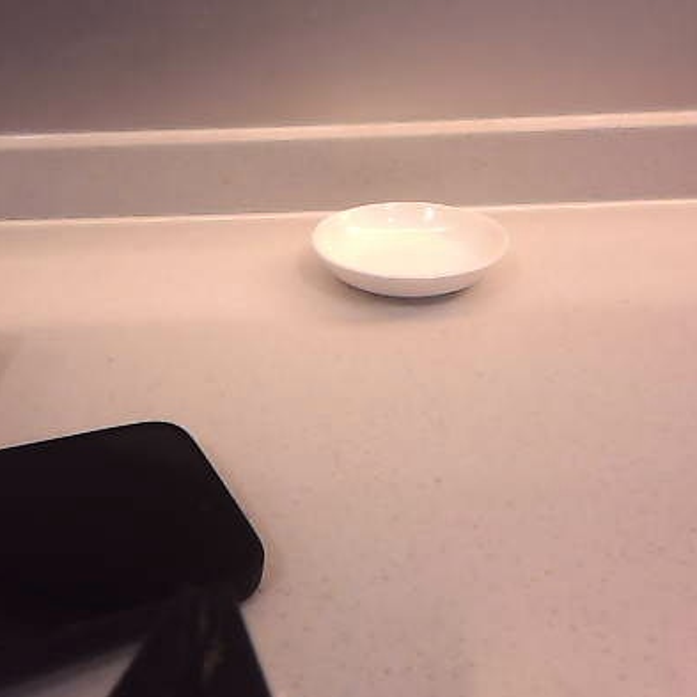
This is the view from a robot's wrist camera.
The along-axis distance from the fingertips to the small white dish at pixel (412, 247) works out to 339 mm.
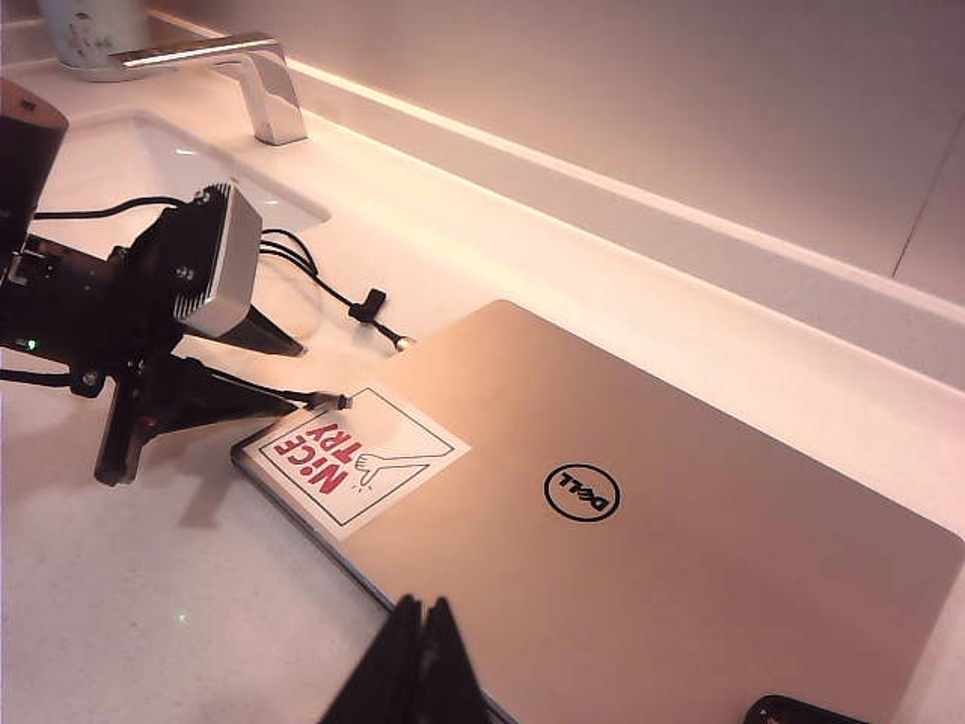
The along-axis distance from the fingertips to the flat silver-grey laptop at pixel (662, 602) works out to 149 mm.
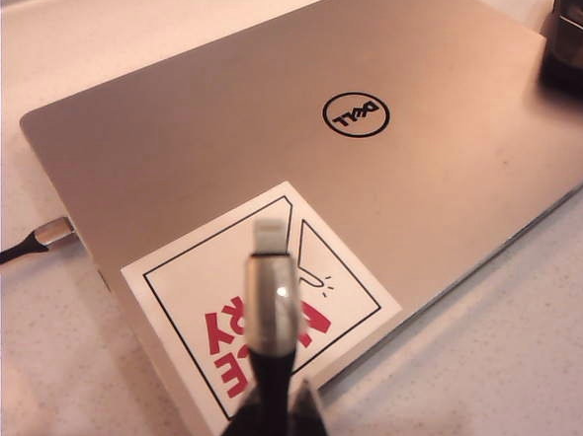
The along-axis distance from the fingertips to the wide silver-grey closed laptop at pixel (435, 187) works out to 151 mm.
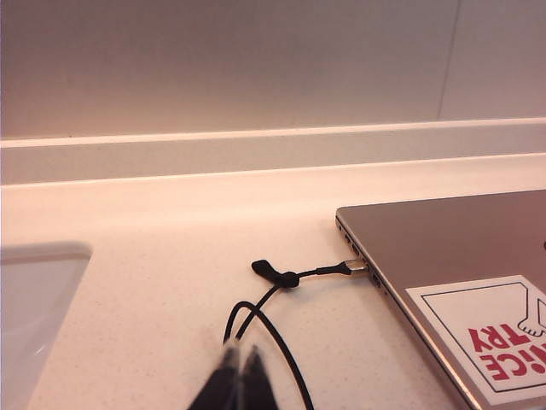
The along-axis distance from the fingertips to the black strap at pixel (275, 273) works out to 177 mm.
